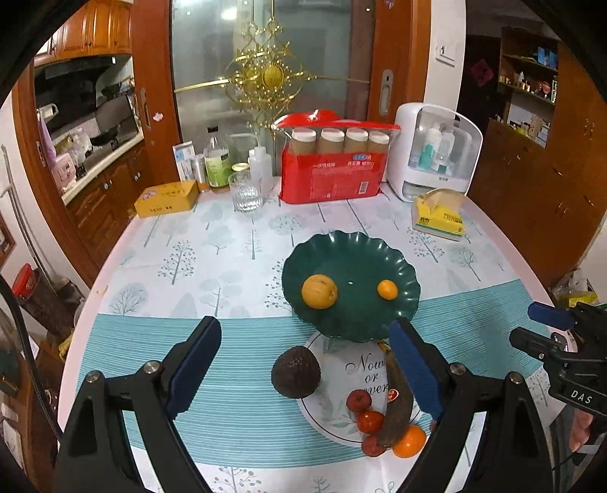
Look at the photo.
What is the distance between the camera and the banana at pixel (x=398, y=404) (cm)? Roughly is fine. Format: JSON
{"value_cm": 22}

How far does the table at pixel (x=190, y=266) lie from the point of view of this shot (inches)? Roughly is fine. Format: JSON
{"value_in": 17}

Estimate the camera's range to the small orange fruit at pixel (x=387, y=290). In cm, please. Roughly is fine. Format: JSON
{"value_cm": 36}

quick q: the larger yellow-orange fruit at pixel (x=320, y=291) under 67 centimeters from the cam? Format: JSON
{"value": true}

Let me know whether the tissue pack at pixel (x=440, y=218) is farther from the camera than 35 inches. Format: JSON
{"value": false}

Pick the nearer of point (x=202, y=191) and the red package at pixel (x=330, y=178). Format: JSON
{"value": "red package at pixel (x=330, y=178)"}

